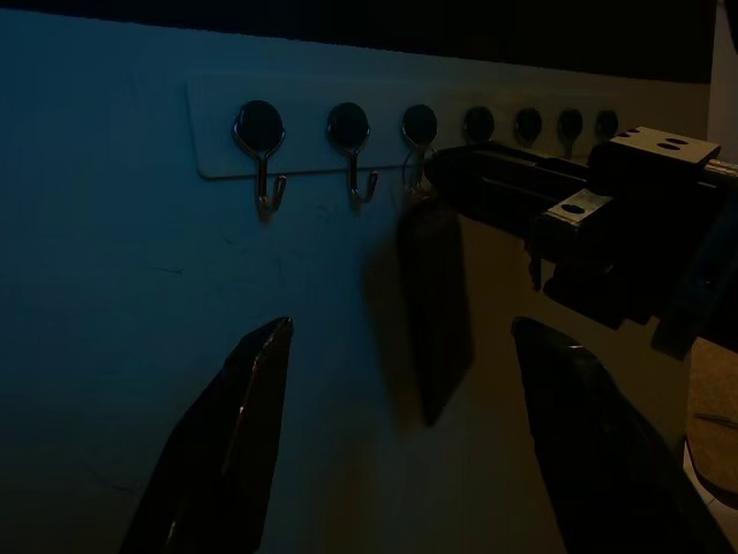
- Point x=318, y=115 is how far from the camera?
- 21.0 cm.
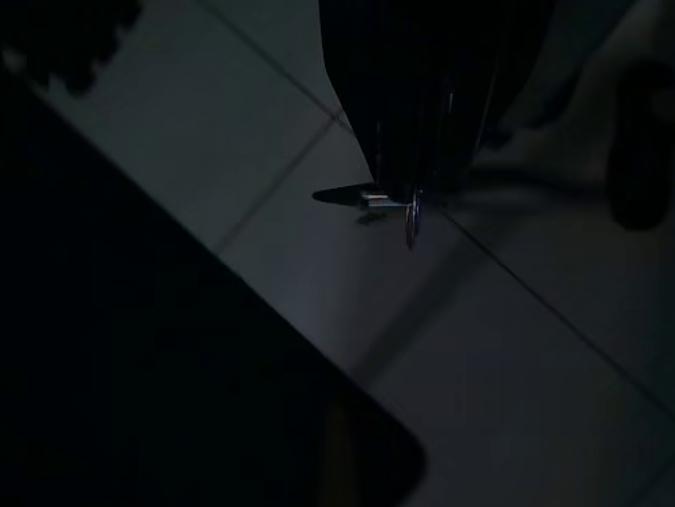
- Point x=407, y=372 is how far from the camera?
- 68.2 cm.
